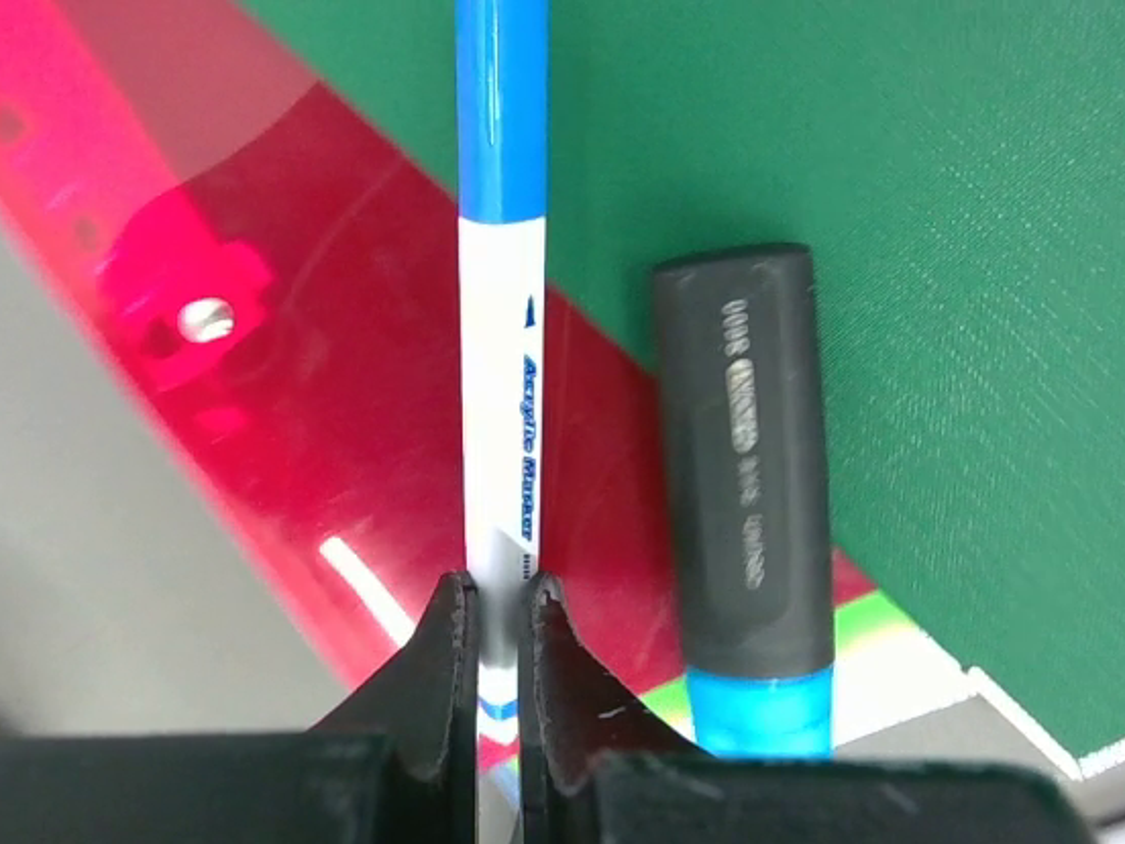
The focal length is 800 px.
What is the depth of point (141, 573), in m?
0.199
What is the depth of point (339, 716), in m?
0.085
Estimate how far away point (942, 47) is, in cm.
10.2
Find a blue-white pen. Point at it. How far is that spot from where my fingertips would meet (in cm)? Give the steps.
Where the fingertips would meet: pixel (502, 593), depth ≈ 14.9 cm
Blue-white pen: pixel (498, 31), depth ≈ 9.8 cm
Ahead = object depth − fingertip depth = 9.8 − 14.9 = -5.1 cm
Right of the fingertips ≈ -0.1 cm
Down from the fingertips ≈ -7.6 cm
Total distance = √(ahead² + right² + down²) = √((-5.1)² + (-0.1)² + (-7.6)²) = 9.2 cm
